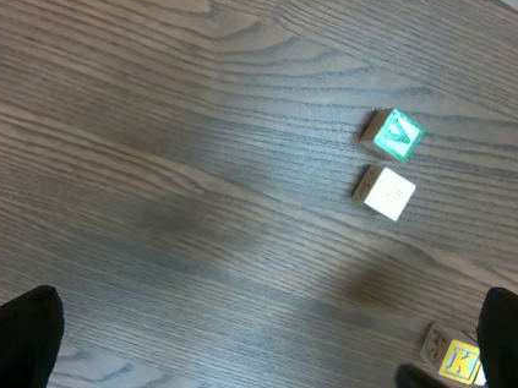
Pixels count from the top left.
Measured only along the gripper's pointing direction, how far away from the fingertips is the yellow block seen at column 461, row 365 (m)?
0.134 m.
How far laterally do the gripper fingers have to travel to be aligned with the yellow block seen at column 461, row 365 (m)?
0.151 m to the right.
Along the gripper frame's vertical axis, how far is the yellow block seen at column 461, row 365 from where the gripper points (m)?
0.196 m down.
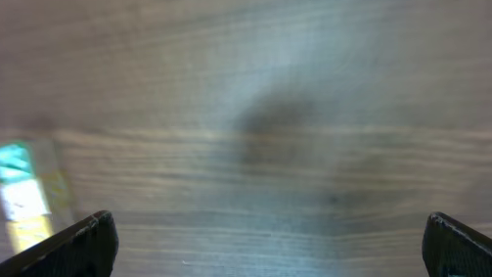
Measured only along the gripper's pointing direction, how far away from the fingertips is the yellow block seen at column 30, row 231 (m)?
0.114 m.
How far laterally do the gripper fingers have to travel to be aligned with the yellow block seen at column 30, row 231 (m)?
0.189 m to the left.
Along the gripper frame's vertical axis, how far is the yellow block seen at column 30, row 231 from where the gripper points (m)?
0.118 m down.
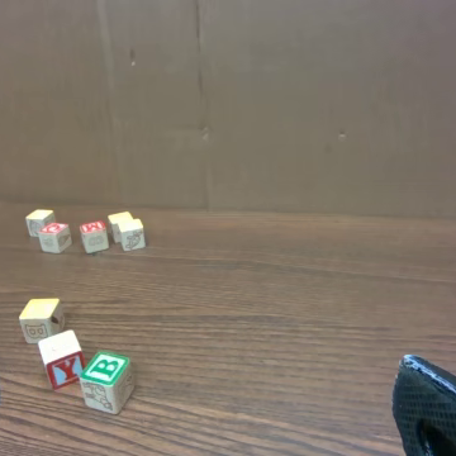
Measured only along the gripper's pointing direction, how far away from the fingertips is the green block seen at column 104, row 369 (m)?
0.169 m.
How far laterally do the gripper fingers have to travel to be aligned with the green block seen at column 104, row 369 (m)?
0.069 m to the left.
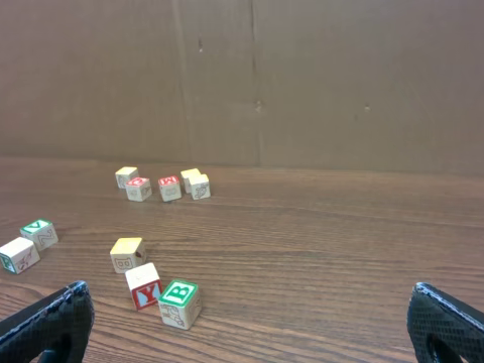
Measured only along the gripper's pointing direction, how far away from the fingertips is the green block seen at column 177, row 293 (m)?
0.169 m.
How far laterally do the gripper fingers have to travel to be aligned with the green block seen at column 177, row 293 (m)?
0.069 m to the left.
